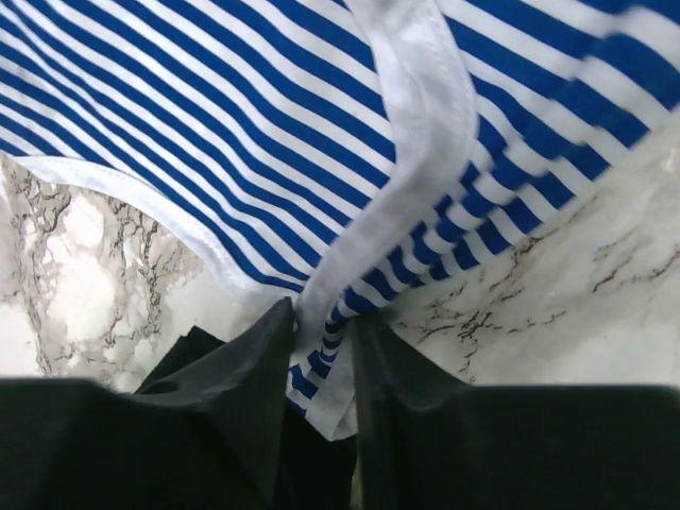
Point 7,138 sits 18.1 centimeters from the camera.
Of the two, point 497,146 and point 222,225, the farther is point 222,225.
The depth of point 596,56 is 9.1 centimeters.
The range from the camera to point 410,377 is 8.0 centimeters.
Point 401,87 sits 11.3 centimeters from the camera.
